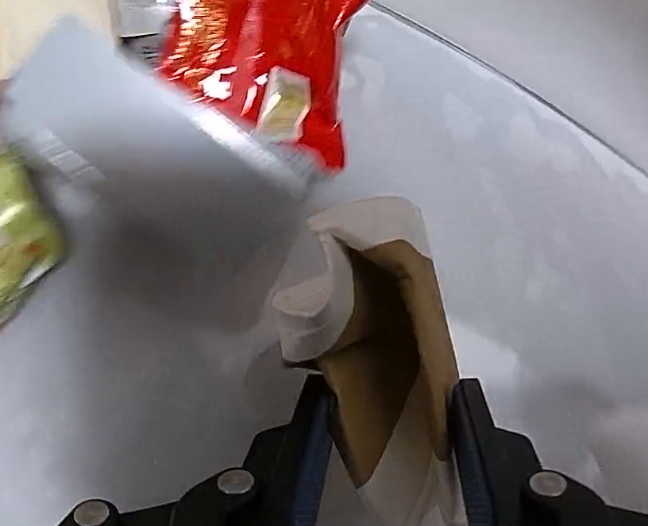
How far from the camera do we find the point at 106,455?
0.16 metres

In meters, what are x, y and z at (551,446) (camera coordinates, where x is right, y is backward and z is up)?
(0.098, -0.189, -0.082)

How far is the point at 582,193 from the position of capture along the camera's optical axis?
9.99 inches

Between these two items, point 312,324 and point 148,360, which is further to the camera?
point 148,360

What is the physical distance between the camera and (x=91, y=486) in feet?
0.51

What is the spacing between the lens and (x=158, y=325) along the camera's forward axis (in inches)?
7.27

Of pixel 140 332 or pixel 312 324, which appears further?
pixel 140 332

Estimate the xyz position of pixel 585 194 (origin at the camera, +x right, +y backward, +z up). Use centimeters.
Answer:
(15.0, -25.4, 4.1)

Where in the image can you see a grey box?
[147,158]

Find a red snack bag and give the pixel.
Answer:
(274, 31)

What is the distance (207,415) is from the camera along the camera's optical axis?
0.17 m

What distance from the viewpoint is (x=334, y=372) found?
11.7 cm

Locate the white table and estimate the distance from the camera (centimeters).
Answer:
[568, 253], 23.4 centimeters

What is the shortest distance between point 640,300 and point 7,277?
30.3cm

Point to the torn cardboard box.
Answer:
(389, 348)

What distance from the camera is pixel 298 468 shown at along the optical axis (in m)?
0.09

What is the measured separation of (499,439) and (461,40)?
0.876ft

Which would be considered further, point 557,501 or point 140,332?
point 140,332

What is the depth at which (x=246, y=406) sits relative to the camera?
18.0 centimetres

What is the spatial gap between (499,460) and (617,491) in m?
0.16

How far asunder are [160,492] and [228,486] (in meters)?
0.10
